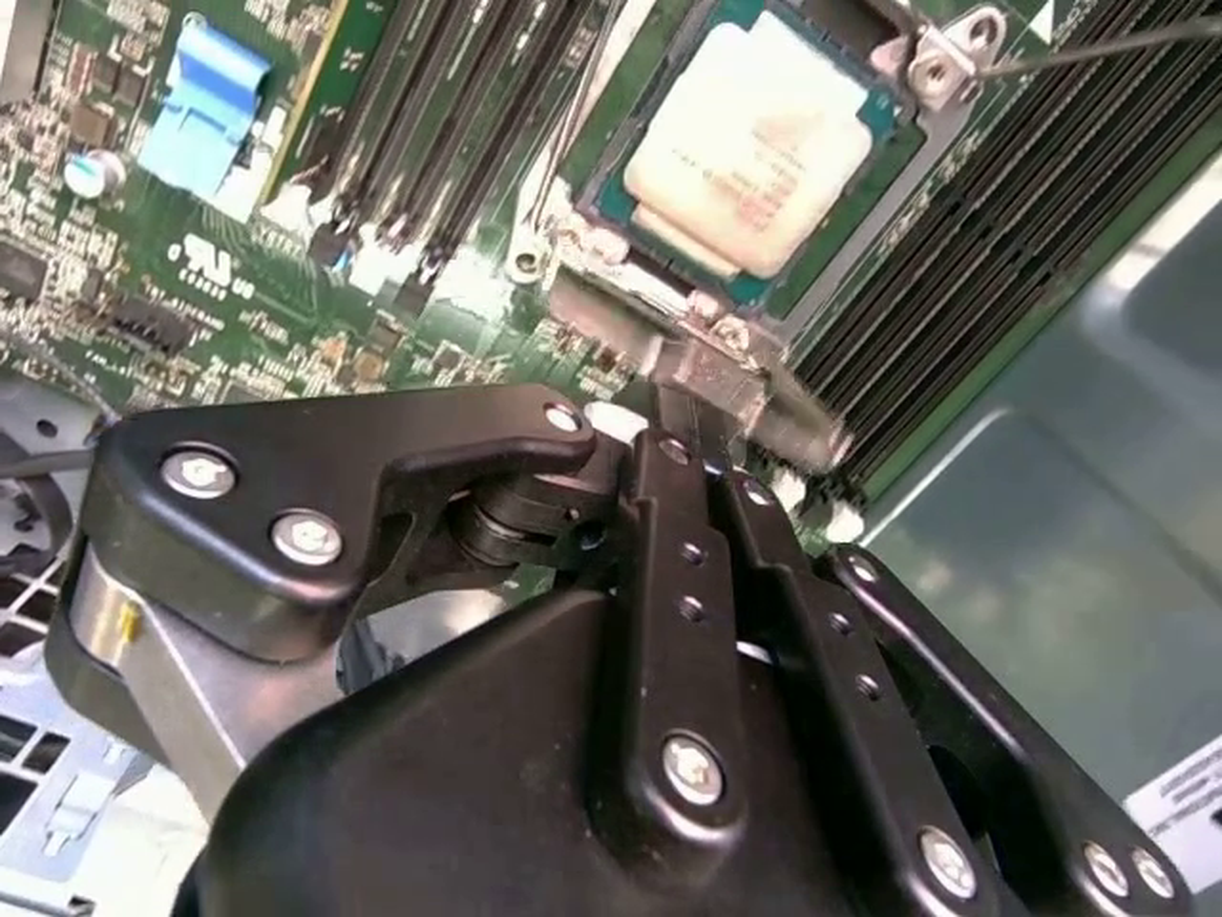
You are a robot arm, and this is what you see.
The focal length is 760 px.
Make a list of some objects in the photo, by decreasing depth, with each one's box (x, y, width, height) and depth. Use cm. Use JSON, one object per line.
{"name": "green circuit board", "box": [0, 0, 687, 409], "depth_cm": 18.8}
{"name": "black memory slot", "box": [800, 0, 357, 395], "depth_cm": 18.3}
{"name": "black memory slot", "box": [827, 52, 330, 361], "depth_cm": 17.0}
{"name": "black memory slot", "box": [386, 0, 149, 237], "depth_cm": 16.8}
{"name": "black memory slot", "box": [428, 0, 170, 262], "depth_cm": 16.2}
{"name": "black memory slot", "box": [850, 46, 372, 430], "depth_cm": 16.1}
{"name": "black memory slot", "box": [349, 0, 125, 220], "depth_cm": 15.7}
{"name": "black memory slot", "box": [315, 0, 139, 195], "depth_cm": 15.6}

